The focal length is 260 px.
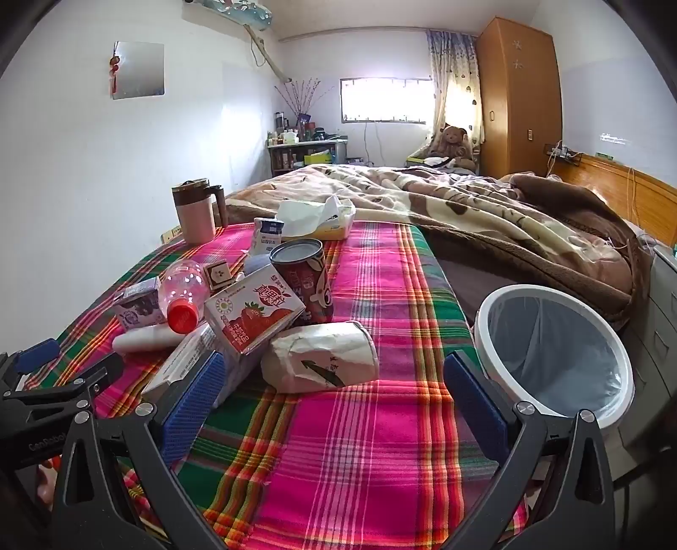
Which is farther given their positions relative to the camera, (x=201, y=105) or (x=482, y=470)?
(x=201, y=105)

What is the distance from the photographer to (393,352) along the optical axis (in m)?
0.234

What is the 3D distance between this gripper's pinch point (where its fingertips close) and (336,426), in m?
0.079

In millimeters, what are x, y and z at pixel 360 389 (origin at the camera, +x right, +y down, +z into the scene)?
(23, 88, 197)

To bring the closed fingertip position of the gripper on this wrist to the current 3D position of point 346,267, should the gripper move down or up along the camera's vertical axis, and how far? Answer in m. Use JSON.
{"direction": "up", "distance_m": 0.055}

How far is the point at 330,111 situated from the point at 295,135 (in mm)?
513

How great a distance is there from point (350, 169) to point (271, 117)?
4.773 feet

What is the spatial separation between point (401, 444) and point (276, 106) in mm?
3009

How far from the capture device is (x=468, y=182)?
1050 mm

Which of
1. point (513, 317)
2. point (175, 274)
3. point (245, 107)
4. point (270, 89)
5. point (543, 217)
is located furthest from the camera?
point (270, 89)

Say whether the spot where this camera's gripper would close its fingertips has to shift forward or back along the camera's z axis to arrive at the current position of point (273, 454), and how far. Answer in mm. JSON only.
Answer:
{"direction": "forward", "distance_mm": 20}

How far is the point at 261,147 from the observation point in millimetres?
2225

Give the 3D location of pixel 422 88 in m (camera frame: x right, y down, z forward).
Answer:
(0.931, -1.984, 2.027)

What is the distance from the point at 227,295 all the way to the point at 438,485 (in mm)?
208

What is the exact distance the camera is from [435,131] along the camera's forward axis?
213.1cm

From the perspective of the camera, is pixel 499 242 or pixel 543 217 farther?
pixel 543 217

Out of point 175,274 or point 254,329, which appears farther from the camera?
point 175,274

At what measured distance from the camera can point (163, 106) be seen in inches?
41.11

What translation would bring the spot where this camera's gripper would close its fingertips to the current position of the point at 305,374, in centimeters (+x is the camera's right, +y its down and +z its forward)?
(-2.2, 3.7, 6.6)

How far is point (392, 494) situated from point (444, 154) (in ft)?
8.900

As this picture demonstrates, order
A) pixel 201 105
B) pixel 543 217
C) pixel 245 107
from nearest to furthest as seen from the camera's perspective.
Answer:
1. pixel 543 217
2. pixel 201 105
3. pixel 245 107

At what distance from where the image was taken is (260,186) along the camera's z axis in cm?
98.7

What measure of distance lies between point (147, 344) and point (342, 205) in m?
0.394

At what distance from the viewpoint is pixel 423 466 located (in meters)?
0.134

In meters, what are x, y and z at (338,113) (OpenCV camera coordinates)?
(0.075, -1.794, 2.389)

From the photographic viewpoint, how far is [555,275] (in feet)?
1.492

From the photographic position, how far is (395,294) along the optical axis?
0.313 meters
